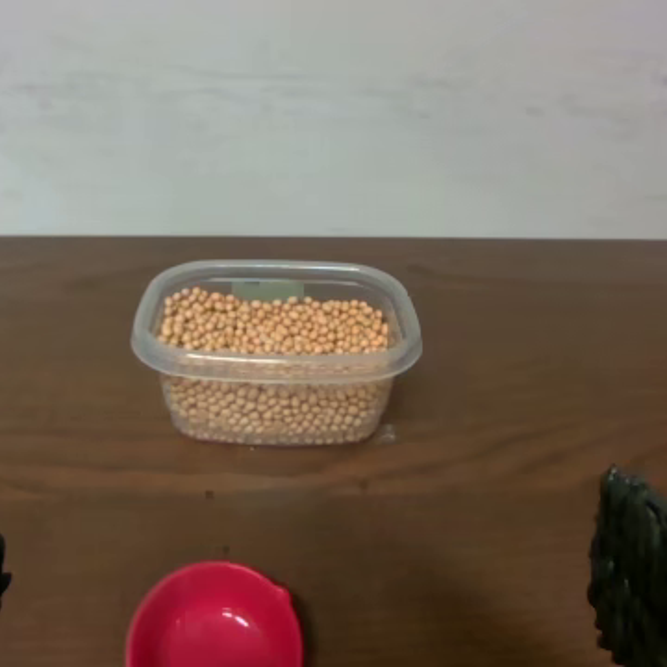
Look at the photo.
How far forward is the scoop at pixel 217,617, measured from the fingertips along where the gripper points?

Around 9.9 cm

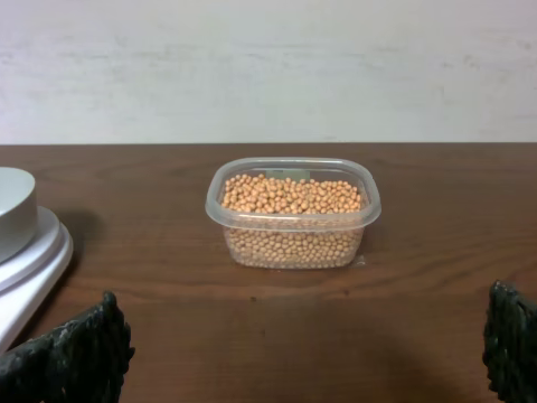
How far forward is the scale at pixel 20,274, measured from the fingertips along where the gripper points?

Around 16.3 cm

